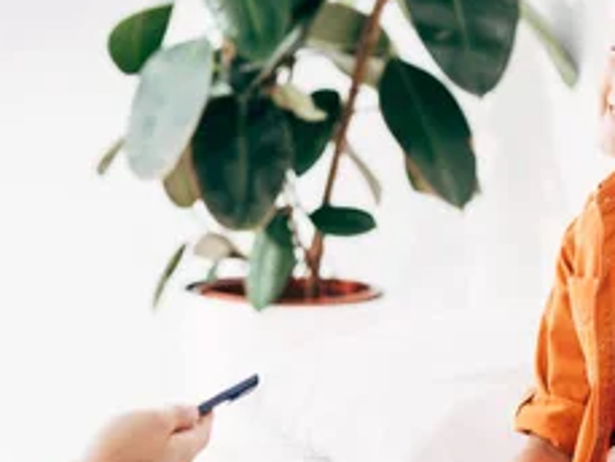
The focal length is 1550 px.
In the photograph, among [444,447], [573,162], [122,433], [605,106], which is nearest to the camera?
[122,433]

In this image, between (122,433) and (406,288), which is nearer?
(122,433)

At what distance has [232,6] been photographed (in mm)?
2378

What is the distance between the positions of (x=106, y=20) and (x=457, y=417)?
132 centimetres

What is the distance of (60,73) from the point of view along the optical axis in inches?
115

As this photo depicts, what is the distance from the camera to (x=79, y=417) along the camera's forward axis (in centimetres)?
304

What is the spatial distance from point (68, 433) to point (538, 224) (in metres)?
1.00

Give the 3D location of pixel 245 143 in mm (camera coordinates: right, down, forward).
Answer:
(-103, -144, 2579)

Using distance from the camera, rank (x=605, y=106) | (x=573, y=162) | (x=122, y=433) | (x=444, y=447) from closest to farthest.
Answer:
(x=122, y=433)
(x=605, y=106)
(x=444, y=447)
(x=573, y=162)

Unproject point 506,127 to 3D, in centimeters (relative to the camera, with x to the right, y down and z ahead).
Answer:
(36, -19, 289)

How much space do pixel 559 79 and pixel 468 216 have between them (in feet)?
1.23

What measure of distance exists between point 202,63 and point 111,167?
567mm

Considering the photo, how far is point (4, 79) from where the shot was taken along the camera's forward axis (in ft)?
9.50

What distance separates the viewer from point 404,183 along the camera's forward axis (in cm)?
306

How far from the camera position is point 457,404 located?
76.6 inches

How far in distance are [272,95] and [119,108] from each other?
0.44m

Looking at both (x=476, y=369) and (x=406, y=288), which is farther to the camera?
(x=406, y=288)

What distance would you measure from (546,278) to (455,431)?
3.01 feet

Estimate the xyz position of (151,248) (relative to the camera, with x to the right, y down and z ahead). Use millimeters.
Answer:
(-304, 34, 3022)

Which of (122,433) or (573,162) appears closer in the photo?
(122,433)

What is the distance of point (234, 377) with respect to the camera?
2667 millimetres

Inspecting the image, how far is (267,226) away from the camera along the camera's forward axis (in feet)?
8.71

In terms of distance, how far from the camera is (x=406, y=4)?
2514 millimetres
